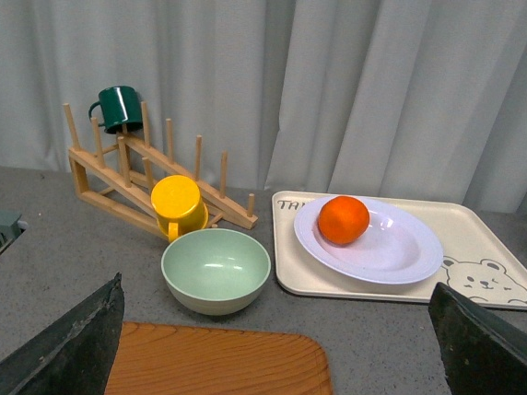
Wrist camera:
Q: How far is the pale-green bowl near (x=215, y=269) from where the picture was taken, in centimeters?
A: Estimated at 52.1 centimeters.
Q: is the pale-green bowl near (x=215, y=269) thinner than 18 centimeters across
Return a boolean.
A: true
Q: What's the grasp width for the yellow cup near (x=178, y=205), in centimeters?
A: Roughly 6.5 centimeters.
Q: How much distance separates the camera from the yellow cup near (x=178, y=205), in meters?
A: Depth: 0.496 meters.
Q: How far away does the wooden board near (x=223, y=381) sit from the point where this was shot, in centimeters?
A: That's 37.5 centimeters.
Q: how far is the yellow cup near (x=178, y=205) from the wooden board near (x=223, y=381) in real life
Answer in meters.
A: Straight line: 0.232 meters.
